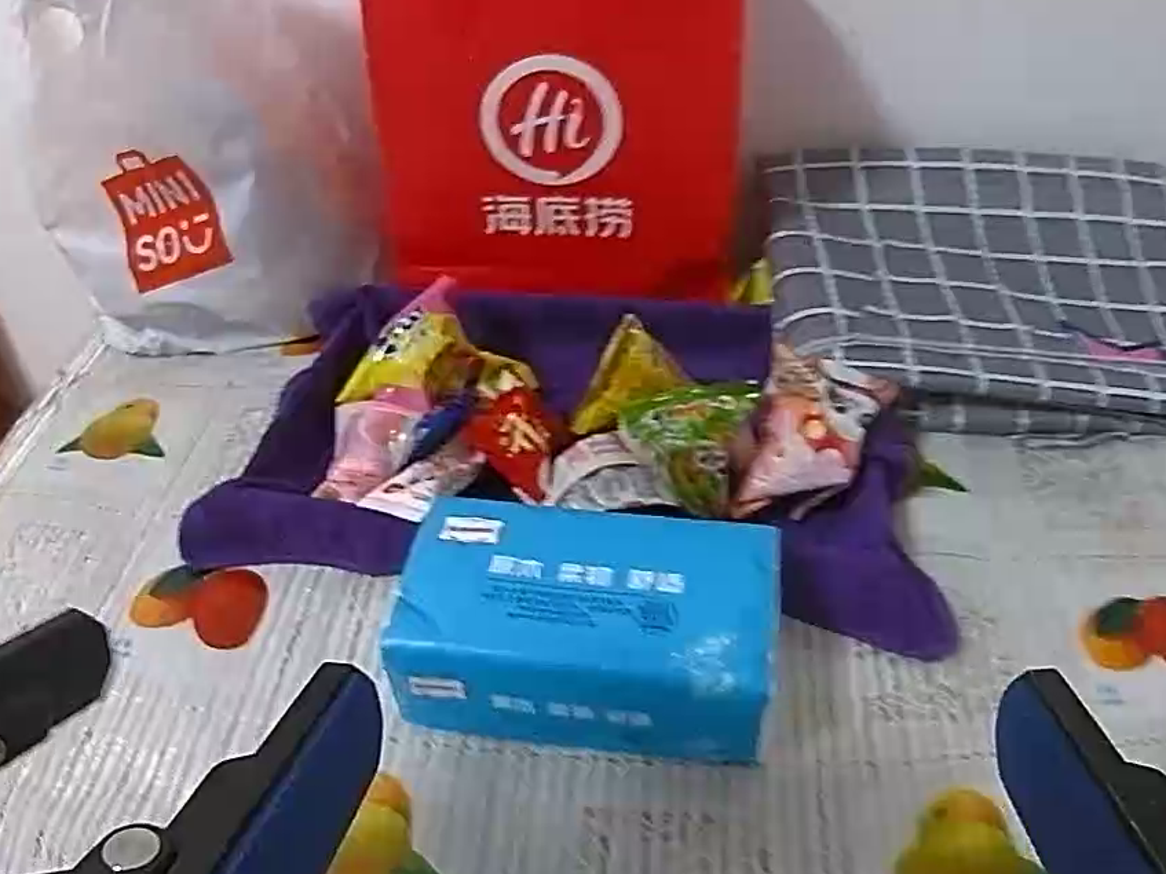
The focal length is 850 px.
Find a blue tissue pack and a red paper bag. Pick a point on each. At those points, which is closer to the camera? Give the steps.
Blue tissue pack: pixel (570, 628), depth: about 31.5 cm
Red paper bag: pixel (554, 69), depth: about 45.4 cm
Comparison: 31.5 < 45.4
Closer to the camera: blue tissue pack
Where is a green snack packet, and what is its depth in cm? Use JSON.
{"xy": [691, 435], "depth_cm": 41.0}
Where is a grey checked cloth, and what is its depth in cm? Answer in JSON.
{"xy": [1029, 293], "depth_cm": 54.3}
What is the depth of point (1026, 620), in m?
0.397
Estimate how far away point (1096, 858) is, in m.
0.082
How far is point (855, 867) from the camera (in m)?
0.298
